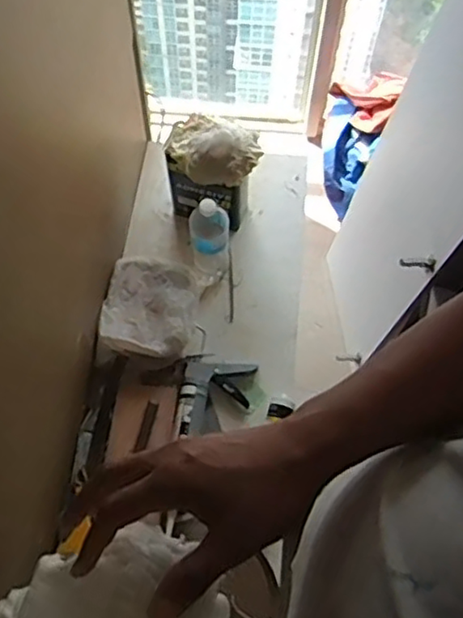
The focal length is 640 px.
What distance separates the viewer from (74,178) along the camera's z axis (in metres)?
1.260

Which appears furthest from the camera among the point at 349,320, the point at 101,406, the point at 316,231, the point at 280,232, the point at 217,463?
the point at 316,231

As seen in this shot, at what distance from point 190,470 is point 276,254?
3.543ft

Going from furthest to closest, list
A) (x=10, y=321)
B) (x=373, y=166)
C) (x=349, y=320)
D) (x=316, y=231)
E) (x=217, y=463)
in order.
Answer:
(x=316, y=231)
(x=349, y=320)
(x=373, y=166)
(x=10, y=321)
(x=217, y=463)

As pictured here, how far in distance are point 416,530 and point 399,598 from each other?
0.116ft

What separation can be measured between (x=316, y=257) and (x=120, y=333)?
4.083 ft

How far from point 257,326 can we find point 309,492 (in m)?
0.953

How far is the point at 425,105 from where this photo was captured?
4.812 feet

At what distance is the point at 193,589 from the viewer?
1.254 feet

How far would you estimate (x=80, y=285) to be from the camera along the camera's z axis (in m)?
1.256

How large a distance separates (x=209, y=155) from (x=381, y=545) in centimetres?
94.3

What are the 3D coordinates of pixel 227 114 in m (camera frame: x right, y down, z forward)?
(-0.018, -0.768, 2.463)

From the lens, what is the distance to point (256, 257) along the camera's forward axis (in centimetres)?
143.5

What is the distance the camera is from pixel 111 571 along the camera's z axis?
1.450ft

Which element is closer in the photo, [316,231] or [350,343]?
[350,343]

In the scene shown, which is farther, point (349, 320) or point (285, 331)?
point (349, 320)

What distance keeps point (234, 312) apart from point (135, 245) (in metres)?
0.271

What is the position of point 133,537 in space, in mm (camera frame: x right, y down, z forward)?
(-70, 161, 473)

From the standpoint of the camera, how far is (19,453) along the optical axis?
1070mm

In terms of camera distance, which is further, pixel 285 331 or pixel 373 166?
pixel 373 166

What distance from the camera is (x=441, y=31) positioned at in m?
1.324

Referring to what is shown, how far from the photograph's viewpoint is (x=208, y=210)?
1.194 meters

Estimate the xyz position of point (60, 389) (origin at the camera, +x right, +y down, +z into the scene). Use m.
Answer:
(-0.312, 0.144, 1.177)
